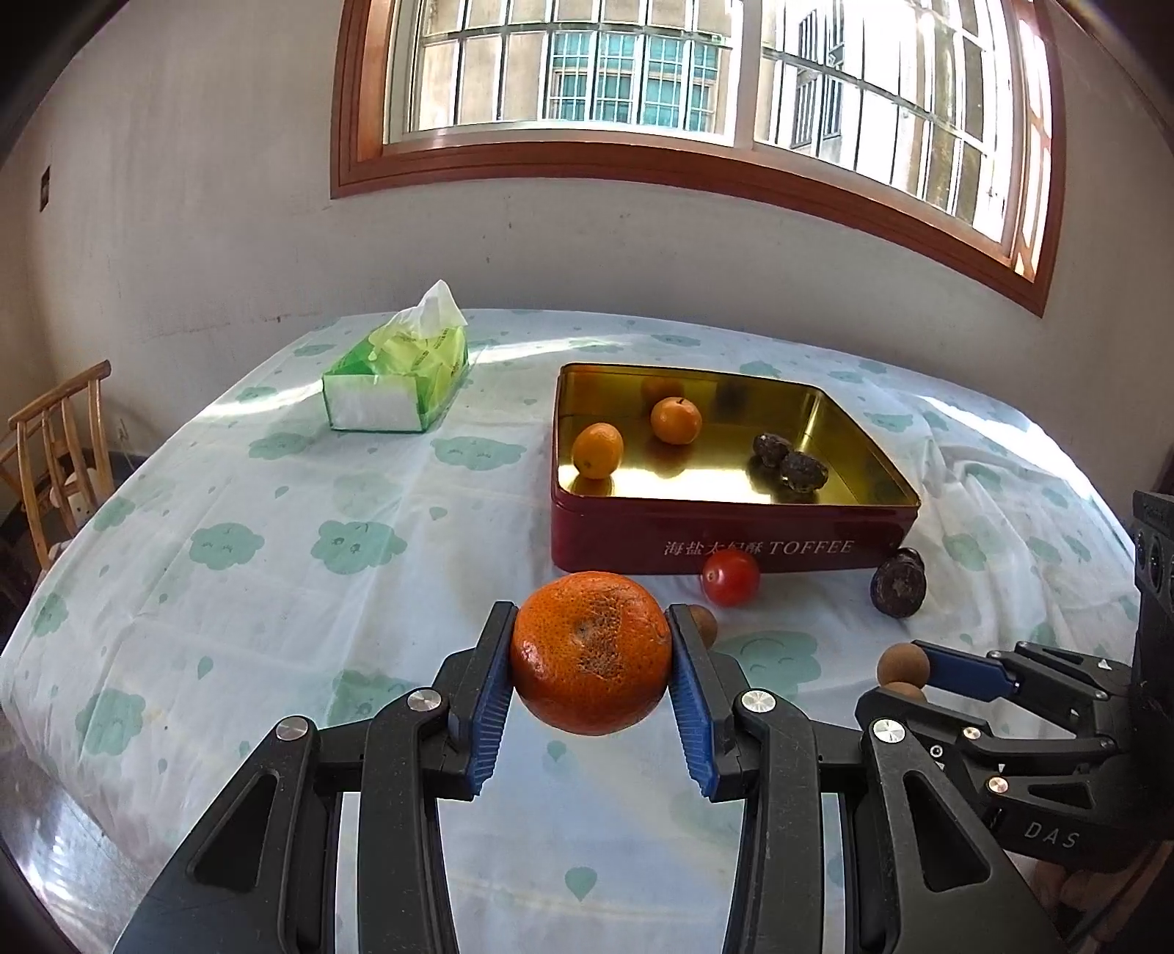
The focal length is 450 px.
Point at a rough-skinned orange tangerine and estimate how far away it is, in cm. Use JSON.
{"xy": [591, 654], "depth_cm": 9.4}
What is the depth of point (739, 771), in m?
0.065
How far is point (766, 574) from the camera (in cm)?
25.0
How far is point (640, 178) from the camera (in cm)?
59.6
